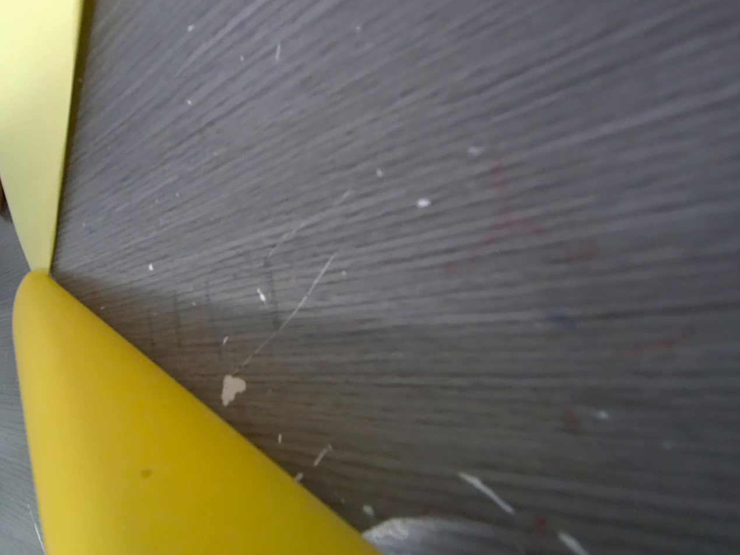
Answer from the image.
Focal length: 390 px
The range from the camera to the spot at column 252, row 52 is 0.096 m.
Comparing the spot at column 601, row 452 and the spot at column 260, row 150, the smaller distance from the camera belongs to the spot at column 601, row 452.
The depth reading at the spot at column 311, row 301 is 0.091 m.
